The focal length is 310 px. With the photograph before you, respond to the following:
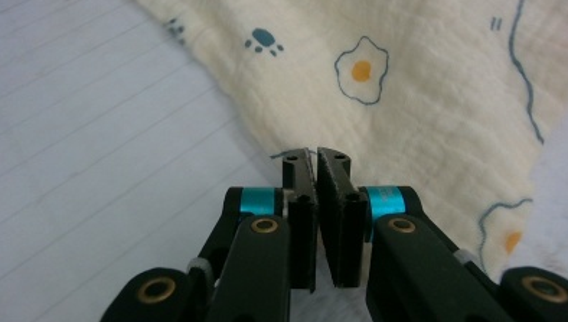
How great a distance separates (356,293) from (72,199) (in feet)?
0.346

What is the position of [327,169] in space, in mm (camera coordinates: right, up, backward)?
(12, -2, -88)

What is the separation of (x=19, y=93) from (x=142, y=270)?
4.10 inches

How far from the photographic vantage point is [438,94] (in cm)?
13.4

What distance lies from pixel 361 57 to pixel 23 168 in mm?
148

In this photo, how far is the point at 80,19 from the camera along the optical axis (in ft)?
0.524

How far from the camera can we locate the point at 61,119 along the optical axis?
0.131m

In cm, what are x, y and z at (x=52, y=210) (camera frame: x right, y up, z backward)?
(-8.5, -1.8, -11.3)

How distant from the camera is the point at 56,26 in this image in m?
0.158

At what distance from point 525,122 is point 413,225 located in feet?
0.312

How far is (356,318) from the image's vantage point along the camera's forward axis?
9.5 cm

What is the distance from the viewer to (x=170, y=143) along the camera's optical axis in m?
0.125

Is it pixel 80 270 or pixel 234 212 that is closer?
pixel 234 212

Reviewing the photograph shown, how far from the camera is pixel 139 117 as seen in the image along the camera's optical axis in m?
0.131

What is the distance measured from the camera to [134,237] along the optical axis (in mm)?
108

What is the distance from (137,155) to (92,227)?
0.101 feet

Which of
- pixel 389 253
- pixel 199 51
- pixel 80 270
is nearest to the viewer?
pixel 389 253

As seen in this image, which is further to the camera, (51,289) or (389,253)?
(51,289)

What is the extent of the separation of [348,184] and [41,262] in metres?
0.105

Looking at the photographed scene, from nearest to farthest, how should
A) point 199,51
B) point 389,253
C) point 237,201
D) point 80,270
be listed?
point 389,253 → point 237,201 → point 80,270 → point 199,51

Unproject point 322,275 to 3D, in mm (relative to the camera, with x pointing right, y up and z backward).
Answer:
(11, -32, -87)

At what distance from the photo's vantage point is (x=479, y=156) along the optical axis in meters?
0.120

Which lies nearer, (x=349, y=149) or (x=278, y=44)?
(x=349, y=149)
